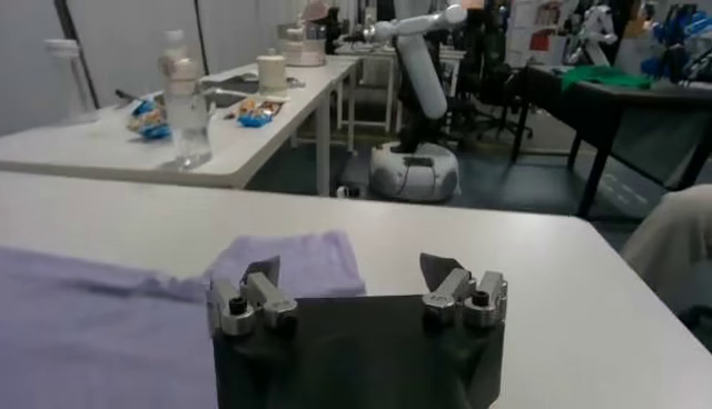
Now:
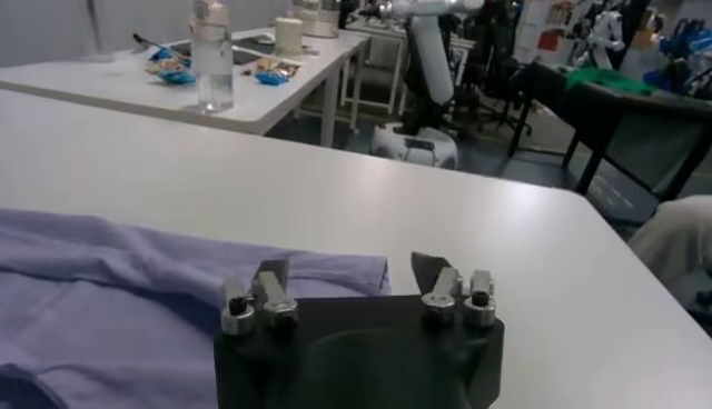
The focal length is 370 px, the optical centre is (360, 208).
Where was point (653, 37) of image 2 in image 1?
[646, 25]
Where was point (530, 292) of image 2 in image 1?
[532, 359]
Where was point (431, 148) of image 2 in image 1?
[430, 164]
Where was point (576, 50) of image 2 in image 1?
[569, 47]
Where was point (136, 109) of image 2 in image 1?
[112, 173]
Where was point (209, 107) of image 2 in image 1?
[187, 162]
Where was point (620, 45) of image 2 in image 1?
[612, 37]
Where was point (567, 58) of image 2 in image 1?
[561, 56]
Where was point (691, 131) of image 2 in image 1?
[697, 120]
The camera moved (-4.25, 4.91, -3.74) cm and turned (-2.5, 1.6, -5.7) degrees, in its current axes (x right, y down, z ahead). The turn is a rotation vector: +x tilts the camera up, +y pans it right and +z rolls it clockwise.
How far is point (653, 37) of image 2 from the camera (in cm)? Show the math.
Match in image 1: (646, 25)
Lens distortion: small
Without the rotation = (646, 25) rotated by (2.5, -1.6, 5.7) degrees = (653, 38)
Shift in y = 38 - 37 = 1 px, too small to triangulate
Depth by eye ≈ 761.2 cm
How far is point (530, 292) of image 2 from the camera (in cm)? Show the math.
Match in image 1: (532, 359)
Lens distortion: small
Without the rotation = (532, 359) rotated by (2.5, -1.6, 5.7) degrees = (502, 354)
Shift in y = 354 - 292 = 62 px
Pixels from centre = 354 - 208 = 146 px
Depth = (focal length × move down - pixels from centre × move ahead) / shift = (370 × 4.91 - 146 × (-3.74)) / 62 = (1816.7 - (-546.04)) / 62 = 2362.74 / 62 = 38.1 cm
